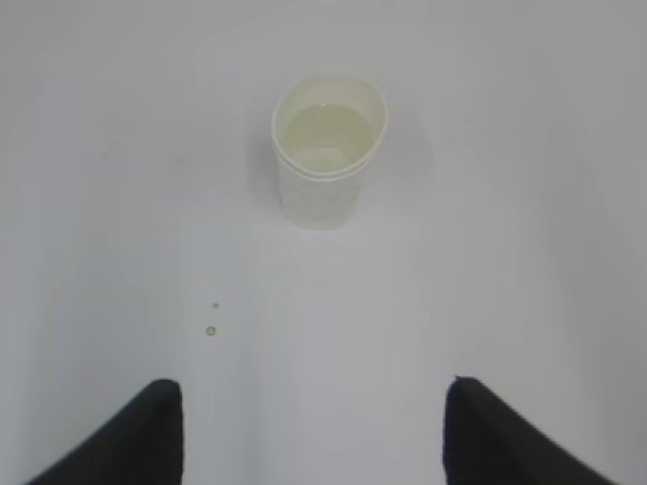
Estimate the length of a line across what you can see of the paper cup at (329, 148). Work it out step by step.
Physical size: about 9.9 cm
Endpoints: (329, 77), (329, 228)
Size in the image = 228 - 77 = 151 px
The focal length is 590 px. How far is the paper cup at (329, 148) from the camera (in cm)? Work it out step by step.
Distance = focal length * physical size / size in the image = 590 * 9.9 / 151 = 38.7 cm
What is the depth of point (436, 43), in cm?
49.7
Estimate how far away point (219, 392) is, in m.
0.363
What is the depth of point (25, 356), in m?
0.367
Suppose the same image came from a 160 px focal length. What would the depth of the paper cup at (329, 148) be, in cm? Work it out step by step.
Distance = focal length * physical size / size in the image = 160 * 9.9 / 151 = 10.5 cm
